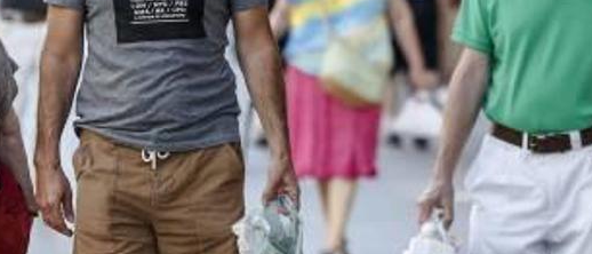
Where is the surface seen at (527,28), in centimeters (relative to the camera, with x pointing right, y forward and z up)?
(60, 748, 26)

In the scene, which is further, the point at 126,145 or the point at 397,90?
the point at 397,90

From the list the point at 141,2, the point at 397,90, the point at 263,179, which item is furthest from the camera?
the point at 397,90

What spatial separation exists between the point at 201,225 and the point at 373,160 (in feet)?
17.4

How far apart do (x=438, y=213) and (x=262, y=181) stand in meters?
7.72

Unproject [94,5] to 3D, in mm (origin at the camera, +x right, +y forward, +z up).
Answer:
(-495, 7027, 299)

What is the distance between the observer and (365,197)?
14.9 meters

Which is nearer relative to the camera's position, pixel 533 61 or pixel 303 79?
pixel 533 61

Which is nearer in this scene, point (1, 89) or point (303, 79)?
point (1, 89)

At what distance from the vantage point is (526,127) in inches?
295

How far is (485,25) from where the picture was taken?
300 inches

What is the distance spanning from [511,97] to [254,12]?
32.0 inches

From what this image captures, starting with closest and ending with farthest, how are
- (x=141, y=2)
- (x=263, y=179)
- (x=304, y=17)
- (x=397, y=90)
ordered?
(x=141, y=2) < (x=304, y=17) < (x=263, y=179) < (x=397, y=90)

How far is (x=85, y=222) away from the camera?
713 centimetres

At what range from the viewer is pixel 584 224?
744 centimetres

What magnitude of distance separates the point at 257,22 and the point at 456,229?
19.9 ft

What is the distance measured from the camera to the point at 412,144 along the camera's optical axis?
58.3 feet

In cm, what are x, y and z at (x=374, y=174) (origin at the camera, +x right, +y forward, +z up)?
(34, 1237, -20)

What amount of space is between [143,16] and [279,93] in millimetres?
428

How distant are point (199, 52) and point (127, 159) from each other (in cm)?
32

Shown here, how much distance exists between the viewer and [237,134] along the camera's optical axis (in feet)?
23.5

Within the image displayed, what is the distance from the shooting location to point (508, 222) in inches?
296

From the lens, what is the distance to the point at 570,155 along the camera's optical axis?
7459 mm
